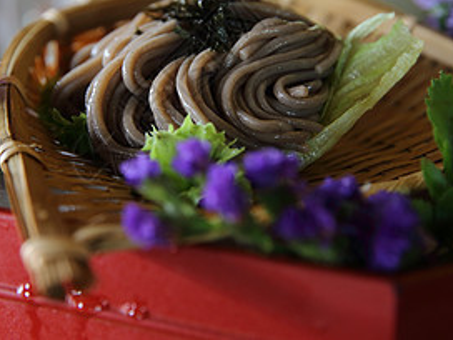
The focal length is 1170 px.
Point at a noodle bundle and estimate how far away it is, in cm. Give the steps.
Location: (202, 75)
Opposite edges: (55, 89), (335, 62)
Size in the image = sqrt((335 - 55)^2 + (89 - 62)^2) = 281 px
Real size ≈ 9.4 cm
Depth = focal length * real size / size in the image = 1170 * 9.4 / 281 = 39.1 cm
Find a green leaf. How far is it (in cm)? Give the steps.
Location: (363, 79)
Opposite edges: (303, 164), (402, 22)
Size in the image = sqrt((402 - 303)^2 + (164 - 22)^2) = 173 px
Real size ≈ 5.9 cm
Depth = focal length * real size / size in the image = 1170 * 5.9 / 173 = 39.9 cm
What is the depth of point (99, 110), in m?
0.385
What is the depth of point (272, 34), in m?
0.392
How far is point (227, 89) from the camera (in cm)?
38.4
